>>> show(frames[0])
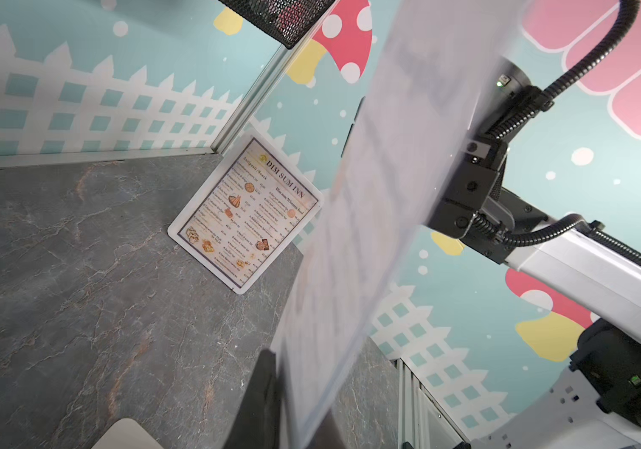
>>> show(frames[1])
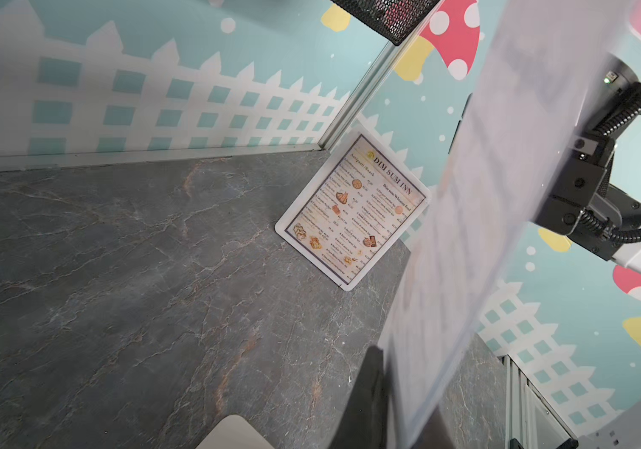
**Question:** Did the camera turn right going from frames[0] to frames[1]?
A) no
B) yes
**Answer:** A

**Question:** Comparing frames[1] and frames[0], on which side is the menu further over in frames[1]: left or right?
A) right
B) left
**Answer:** A

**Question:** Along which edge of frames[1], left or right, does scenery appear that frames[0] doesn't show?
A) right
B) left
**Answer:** B

